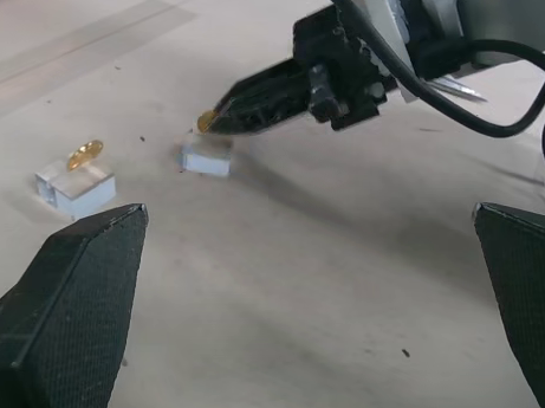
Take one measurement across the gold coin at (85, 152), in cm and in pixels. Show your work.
Physical size ≈ 2.2 cm
Endpoints: (67, 163), (102, 144)
Size in pixels = √((102 - 67)² + (163 - 144)²) = 40 px
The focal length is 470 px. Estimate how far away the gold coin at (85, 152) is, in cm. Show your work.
Depth = focal length × physical size / size in pixels = 470 × 2.2 / 40 = 25.9 cm
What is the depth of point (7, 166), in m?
0.267
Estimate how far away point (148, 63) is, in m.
0.369
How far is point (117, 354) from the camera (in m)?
0.081
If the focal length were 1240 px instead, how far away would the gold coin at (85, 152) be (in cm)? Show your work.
Depth = focal length × physical size / size in pixels = 1240 × 2.2 / 40 = 68.2 cm
